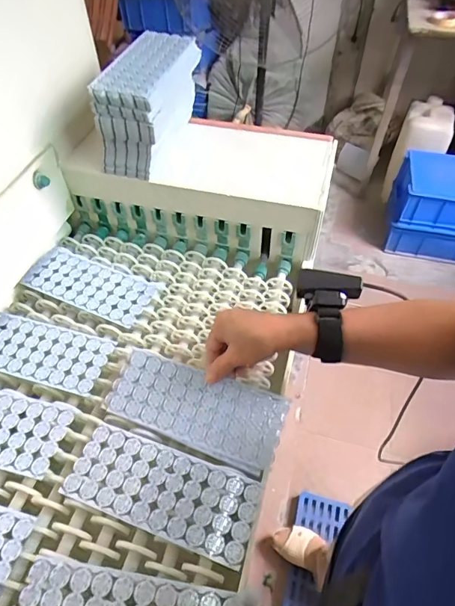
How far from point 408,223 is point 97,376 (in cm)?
155.5

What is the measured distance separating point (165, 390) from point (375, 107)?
1953mm

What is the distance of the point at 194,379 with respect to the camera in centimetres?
51.1

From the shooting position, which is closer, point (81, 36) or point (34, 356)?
point (34, 356)

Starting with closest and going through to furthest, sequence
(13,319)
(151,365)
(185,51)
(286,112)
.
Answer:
(151,365), (13,319), (185,51), (286,112)

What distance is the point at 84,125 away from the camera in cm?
68.3

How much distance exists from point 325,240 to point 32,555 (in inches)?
73.54

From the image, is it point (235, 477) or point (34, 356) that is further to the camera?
point (34, 356)

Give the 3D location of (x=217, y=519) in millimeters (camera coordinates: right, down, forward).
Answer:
(-10, 217, 425)

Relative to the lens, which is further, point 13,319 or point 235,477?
point 13,319

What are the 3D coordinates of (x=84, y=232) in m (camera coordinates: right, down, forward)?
(-0.248, -0.122, 0.735)

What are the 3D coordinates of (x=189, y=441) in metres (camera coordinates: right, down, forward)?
(-0.042, 0.156, 0.477)

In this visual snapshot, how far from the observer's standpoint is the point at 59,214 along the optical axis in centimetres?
67.7

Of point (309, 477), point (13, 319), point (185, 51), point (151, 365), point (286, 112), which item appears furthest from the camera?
point (286, 112)

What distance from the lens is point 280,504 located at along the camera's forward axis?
129.7 centimetres

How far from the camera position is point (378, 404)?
1.414 m

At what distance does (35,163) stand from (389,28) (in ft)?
4.811

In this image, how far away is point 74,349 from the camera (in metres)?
0.557

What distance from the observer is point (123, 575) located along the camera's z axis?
39.5 cm

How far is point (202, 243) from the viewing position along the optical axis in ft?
2.332

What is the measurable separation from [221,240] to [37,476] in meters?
0.423

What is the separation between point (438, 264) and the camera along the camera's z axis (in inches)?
73.18

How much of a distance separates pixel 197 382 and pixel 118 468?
0.418 feet
